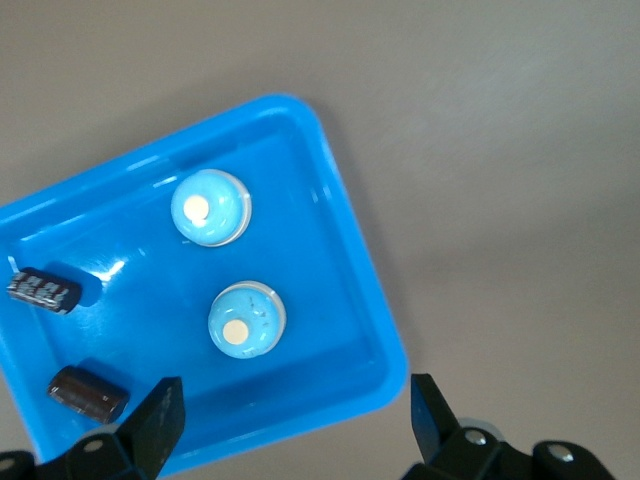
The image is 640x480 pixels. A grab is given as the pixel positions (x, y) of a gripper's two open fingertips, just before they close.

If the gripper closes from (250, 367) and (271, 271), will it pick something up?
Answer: Yes

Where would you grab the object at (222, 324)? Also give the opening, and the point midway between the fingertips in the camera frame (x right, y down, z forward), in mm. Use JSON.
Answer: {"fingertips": [[214, 282], [285, 350]], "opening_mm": 84, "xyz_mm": [-61, 63, 328]}

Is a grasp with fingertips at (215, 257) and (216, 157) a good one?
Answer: Yes

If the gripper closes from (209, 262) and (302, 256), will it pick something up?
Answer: No

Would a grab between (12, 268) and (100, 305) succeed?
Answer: Yes

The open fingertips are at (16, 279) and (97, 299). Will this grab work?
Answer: Yes

